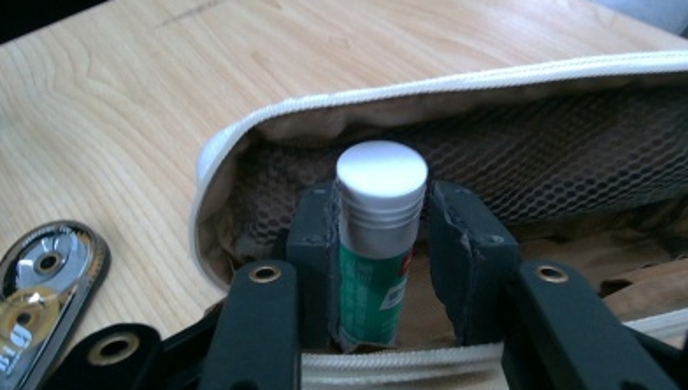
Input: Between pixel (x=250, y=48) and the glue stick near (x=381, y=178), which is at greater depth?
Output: pixel (x=250, y=48)
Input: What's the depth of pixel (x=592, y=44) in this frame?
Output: 11.2 in
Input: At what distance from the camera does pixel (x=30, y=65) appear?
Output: 12.0 in
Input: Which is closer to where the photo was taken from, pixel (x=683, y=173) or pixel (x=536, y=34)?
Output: pixel (x=683, y=173)
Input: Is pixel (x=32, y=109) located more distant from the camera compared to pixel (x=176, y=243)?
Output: yes
